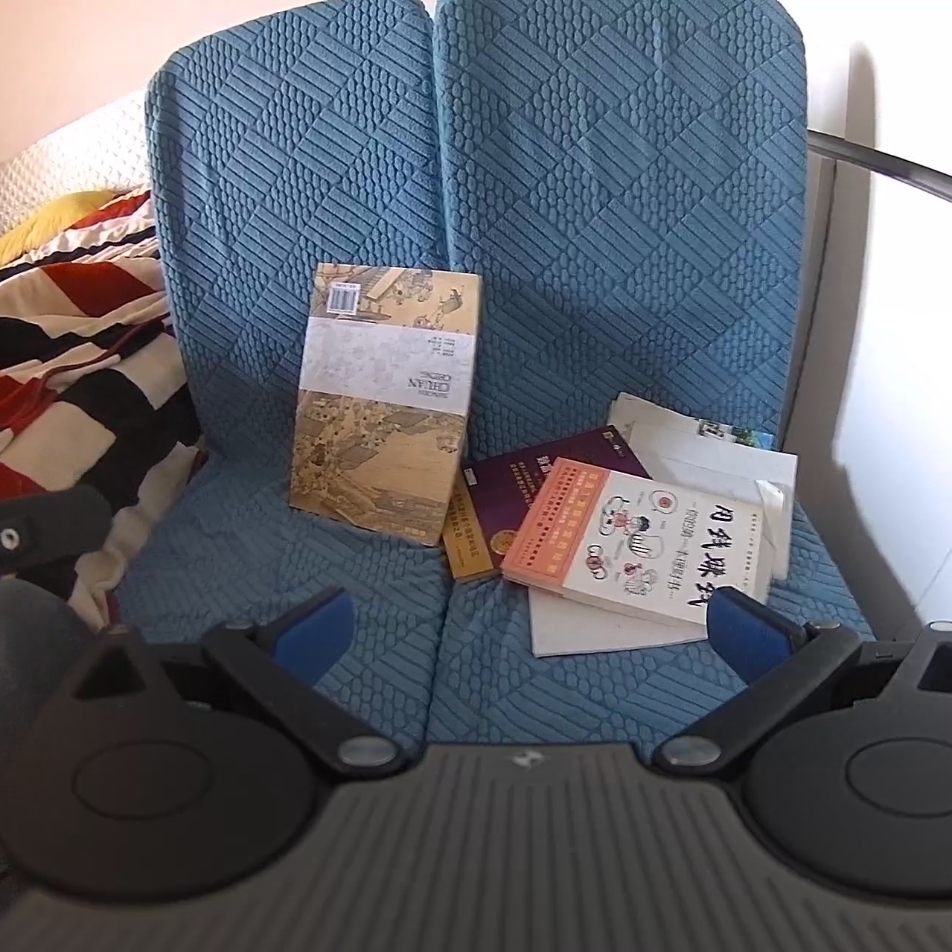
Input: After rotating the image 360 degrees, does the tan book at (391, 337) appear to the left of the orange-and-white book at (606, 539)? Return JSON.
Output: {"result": "yes"}
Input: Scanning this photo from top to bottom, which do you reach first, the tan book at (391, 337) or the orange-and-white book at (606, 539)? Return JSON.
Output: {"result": "the tan book"}
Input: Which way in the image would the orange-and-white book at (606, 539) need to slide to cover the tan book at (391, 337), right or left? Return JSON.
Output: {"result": "left"}
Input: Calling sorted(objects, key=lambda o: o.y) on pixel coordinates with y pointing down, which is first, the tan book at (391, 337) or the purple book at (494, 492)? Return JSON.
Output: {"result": "the tan book"}
